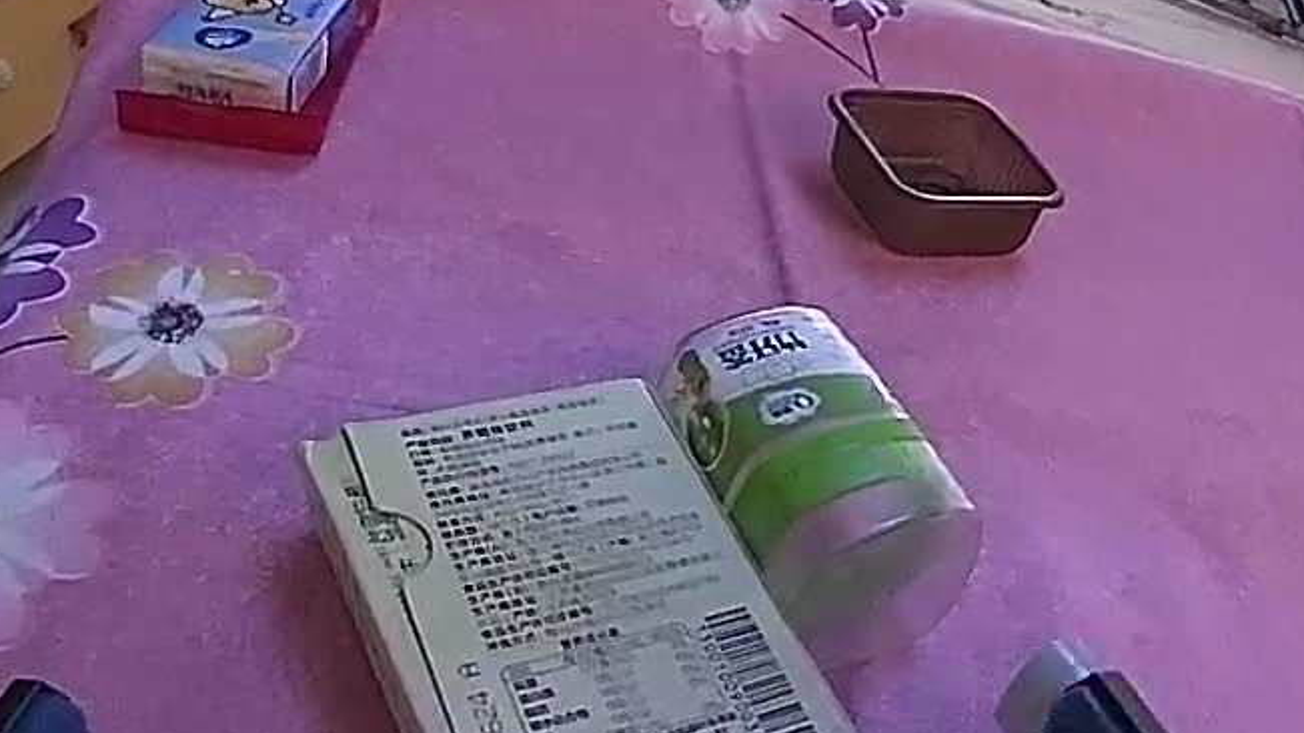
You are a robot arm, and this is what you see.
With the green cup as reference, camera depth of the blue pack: farther.
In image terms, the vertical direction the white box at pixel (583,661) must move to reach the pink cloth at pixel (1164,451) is up.
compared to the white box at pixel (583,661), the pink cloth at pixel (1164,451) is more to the right in this shot.
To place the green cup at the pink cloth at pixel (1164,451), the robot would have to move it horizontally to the right in the image.
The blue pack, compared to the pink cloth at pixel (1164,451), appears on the left side in the image.
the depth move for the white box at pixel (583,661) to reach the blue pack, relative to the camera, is farther
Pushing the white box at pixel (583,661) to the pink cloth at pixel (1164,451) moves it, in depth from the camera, farther
